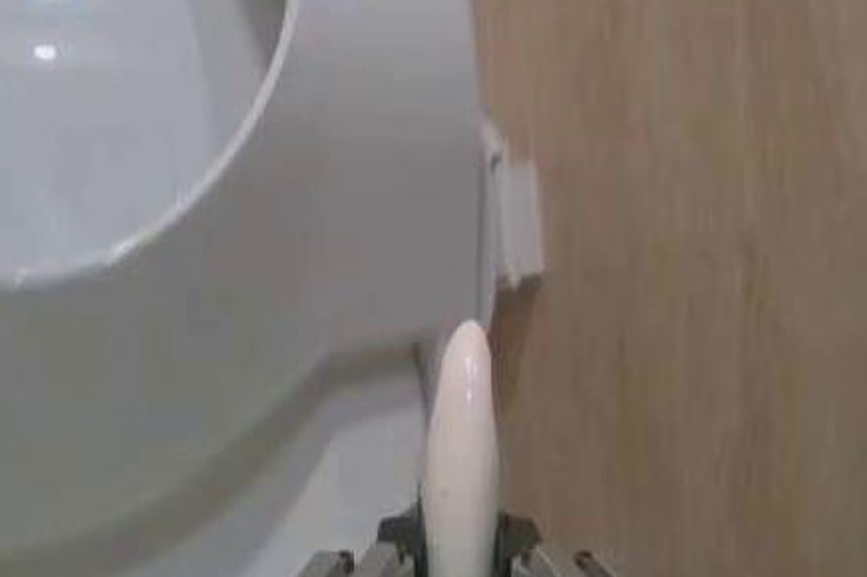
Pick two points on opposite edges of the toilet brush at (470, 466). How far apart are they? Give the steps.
True size ≈ 2.0 cm
Opposite edges: (426, 466), (498, 466)
Size in pixels = 498 - 426 = 72 px
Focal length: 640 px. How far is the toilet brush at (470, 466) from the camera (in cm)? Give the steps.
Distance from the camera = focal length · true size / size in pixels = 640 · 2.0 / 72 = 17.8 cm
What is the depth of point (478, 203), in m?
0.298
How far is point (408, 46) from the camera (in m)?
0.272
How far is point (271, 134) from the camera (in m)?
0.234
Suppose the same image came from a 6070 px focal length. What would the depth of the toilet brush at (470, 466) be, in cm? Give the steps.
Distance from the camera = focal length · true size / size in pixels = 6070 · 2.0 / 72 = 168.6 cm
